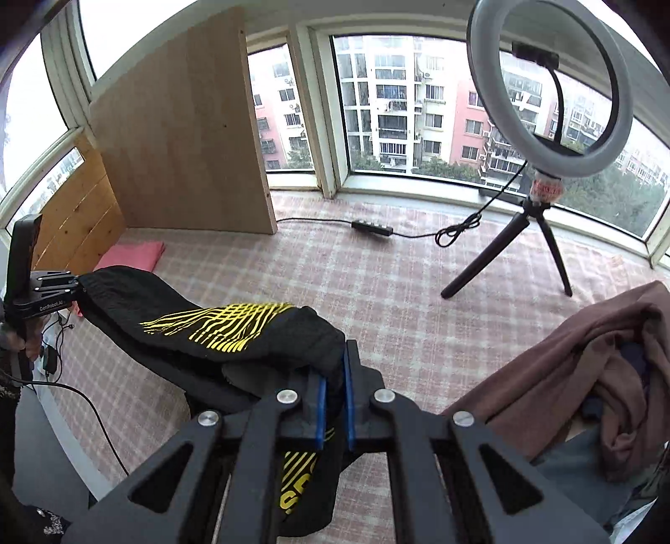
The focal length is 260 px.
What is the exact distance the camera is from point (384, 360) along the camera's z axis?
0.287m

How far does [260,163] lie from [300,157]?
0.147 metres

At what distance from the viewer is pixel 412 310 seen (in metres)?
0.321

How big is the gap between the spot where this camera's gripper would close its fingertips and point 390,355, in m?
0.180

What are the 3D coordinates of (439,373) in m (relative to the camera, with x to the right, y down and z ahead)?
(0.119, 0.109, 0.267)

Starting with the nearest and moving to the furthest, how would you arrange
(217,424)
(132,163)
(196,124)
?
(217,424) → (196,124) → (132,163)

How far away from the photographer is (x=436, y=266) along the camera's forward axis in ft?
1.176

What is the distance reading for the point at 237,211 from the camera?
0.468 metres

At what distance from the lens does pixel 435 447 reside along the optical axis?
0.062 metres

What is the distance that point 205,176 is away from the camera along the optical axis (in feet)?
1.425

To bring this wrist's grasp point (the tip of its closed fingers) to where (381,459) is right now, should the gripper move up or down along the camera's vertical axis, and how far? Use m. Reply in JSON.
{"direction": "down", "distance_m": 0.150}

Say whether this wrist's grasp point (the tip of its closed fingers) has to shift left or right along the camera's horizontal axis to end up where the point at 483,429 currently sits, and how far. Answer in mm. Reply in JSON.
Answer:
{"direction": "right", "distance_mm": 42}

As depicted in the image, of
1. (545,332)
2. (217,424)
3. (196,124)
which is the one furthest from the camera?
(196,124)

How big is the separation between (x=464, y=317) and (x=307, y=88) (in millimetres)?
430

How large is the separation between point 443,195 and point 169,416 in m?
0.585

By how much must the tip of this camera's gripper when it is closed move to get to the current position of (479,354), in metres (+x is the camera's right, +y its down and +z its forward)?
(0.174, 0.055, 0.142)

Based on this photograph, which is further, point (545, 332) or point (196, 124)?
point (196, 124)

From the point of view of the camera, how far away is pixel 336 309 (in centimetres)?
33.6

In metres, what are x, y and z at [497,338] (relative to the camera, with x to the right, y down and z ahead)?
(0.208, 0.076, 0.279)

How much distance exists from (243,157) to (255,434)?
1.444 ft

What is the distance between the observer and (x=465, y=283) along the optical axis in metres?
0.314

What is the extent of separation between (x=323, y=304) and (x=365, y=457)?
20.0 centimetres

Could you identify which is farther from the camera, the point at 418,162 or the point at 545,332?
the point at 418,162

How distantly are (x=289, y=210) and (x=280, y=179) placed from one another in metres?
0.126

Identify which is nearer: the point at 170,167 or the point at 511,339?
the point at 511,339

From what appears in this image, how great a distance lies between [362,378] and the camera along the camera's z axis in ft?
0.292

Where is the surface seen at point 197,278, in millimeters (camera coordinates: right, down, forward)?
(-239, -2, 399)
